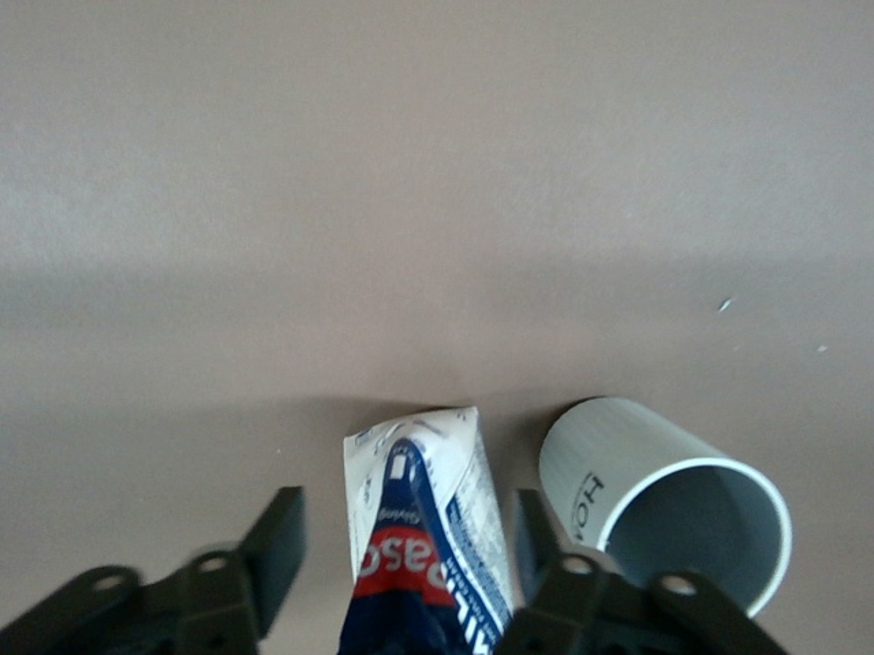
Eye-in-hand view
Does reaching the cup at (665,508) mean moving the hand left or right? Reply in plain English. It's right for the cup at (665,508).
would 58 mm of forward travel leave the gripper short of the cup at (665,508) yes
Estimate the camera's range to the milk carton at (421,543). [millimeters] Reply in plain English. 138 mm from the camera.
